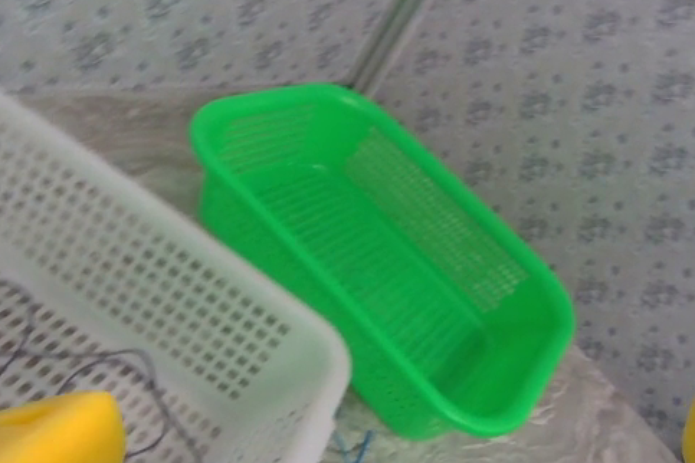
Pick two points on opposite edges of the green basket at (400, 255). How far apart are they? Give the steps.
Real size ≈ 37.3 cm
Edges: (242, 96), (529, 414)
Size in the image = √((529 - 242)² + (414 - 96)²) = 428 px
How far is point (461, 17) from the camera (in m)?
0.81
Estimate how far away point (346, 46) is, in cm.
84.5
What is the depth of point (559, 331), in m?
0.55
